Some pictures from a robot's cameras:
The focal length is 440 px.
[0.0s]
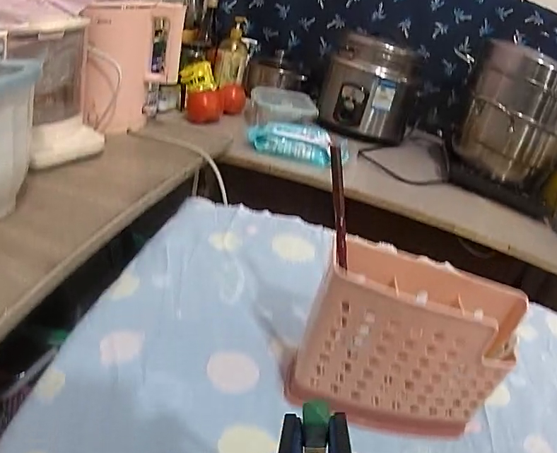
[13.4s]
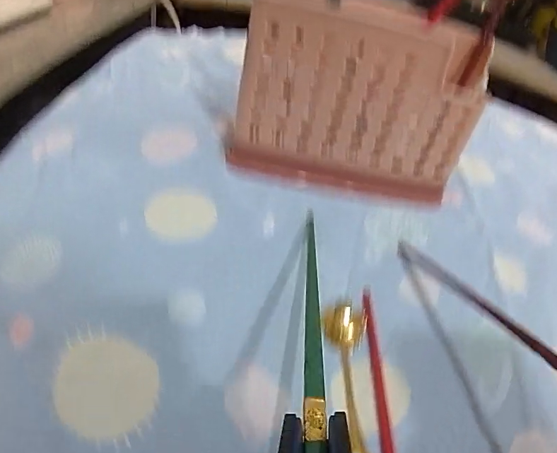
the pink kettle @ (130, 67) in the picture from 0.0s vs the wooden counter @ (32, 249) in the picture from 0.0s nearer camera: wooden counter
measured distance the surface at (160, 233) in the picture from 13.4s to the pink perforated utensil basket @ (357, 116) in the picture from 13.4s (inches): 6
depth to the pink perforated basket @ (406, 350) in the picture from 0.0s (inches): 13
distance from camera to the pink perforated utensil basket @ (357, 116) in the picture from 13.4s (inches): 12
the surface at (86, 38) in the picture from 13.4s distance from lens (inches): 19
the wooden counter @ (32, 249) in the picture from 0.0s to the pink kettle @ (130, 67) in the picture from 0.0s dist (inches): 17
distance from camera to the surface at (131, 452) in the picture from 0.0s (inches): 12
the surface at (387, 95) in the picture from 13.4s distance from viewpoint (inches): 12
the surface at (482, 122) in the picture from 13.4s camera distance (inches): 20
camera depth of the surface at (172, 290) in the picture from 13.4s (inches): 10
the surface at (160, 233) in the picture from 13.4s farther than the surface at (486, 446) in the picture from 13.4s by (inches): 3
